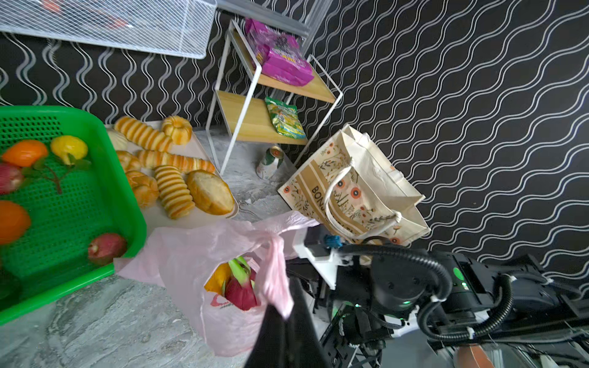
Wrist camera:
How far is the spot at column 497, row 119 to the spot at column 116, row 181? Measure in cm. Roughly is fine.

about 86 centimeters

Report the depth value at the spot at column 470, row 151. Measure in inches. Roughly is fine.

about 21 inches

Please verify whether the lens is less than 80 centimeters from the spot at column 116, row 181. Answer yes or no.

yes

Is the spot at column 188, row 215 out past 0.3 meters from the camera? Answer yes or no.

yes

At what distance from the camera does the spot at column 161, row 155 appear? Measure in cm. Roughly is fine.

about 57 centimeters

